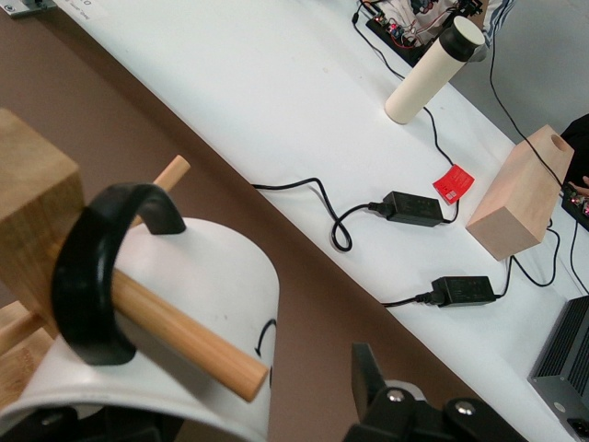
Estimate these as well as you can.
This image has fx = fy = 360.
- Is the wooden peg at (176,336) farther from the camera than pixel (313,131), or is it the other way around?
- pixel (313,131)
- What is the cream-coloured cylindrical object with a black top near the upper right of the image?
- It is a bottle with a lid.
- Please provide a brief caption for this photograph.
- White mug on a wooden rack beside a table
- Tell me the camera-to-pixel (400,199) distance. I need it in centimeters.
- Its depth is about 63.2 centimeters.
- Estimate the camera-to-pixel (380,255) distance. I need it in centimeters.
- About 59.3 centimeters.
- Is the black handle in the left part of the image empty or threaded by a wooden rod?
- Threaded
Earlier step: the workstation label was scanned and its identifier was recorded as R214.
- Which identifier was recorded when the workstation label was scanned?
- R214
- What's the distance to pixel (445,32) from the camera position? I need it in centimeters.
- 66.1 centimeters, roughly.
